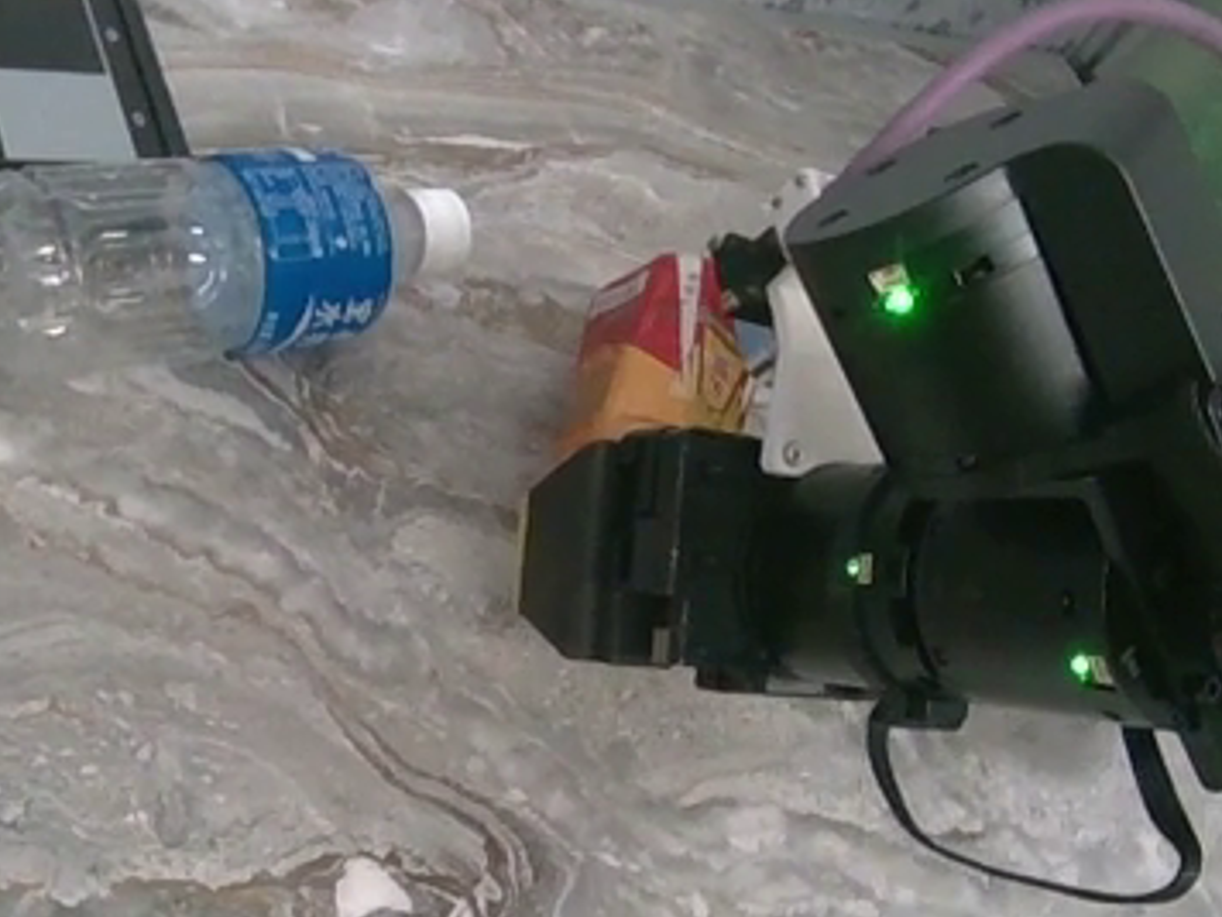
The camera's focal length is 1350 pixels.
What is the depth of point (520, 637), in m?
0.435
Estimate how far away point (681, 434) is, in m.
0.338
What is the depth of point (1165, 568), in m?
0.252
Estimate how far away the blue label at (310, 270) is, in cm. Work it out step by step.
Actual size ≈ 5.8 cm
Edge pixels: (300, 152), (317, 340)
Size in pixels = √((317 − 300)² + (340 − 152)²) = 189 px
Depth = focal length × actual size / size in pixels = 1350 × 5.8 / 189 = 41.4 cm
